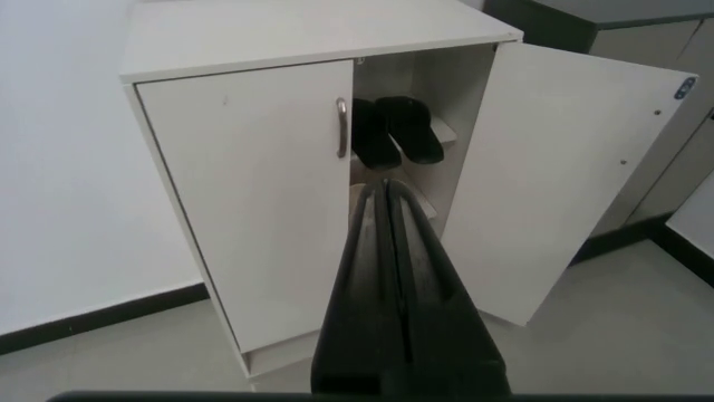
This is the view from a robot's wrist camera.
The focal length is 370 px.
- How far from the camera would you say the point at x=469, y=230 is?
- Estimated at 749 millimetres.
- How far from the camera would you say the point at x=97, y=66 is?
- Estimated at 580 millimetres.
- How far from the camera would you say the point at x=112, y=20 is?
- Estimated at 550 millimetres.
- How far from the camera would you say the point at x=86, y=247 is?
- Estimated at 789 millimetres.
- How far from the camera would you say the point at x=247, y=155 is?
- Estimated at 459 millimetres.
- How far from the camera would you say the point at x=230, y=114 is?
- Estimated at 415 millimetres.
